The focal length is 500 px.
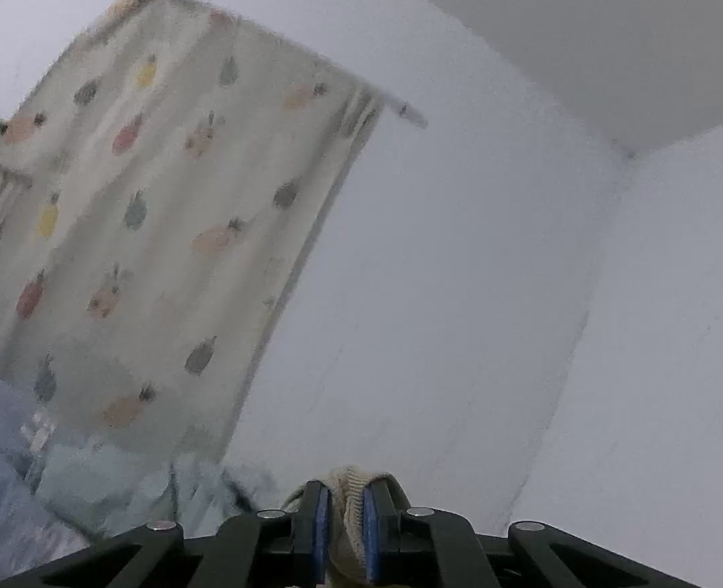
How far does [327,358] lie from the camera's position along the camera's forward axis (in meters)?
1.398

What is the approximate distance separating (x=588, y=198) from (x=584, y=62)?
1.778 feet

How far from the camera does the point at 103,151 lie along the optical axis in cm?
132.1

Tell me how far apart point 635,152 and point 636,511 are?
1.434m

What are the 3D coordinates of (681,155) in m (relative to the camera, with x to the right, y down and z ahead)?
(1.197, -0.566, 1.565)

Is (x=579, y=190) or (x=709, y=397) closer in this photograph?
(x=709, y=397)

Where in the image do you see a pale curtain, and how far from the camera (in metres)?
[166, 209], 1.365 metres

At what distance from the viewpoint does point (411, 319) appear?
1.498 metres

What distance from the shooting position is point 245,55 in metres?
1.520

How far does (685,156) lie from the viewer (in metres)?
1.551

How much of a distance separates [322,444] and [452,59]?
144.3 cm

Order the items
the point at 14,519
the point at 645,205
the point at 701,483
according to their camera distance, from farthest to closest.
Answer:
the point at 645,205 → the point at 701,483 → the point at 14,519

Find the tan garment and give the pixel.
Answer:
[353, 519]

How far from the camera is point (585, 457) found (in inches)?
54.48

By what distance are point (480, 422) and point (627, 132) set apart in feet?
4.316

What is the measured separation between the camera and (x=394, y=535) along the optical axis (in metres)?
0.095

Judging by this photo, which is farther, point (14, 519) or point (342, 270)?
point (342, 270)

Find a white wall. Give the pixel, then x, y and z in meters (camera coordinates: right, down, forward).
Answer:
(462, 290), at (0.320, -0.016, 1.573)

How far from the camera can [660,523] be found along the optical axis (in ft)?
3.393

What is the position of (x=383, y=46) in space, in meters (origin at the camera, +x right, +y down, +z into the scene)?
(0.084, -0.901, 1.657)
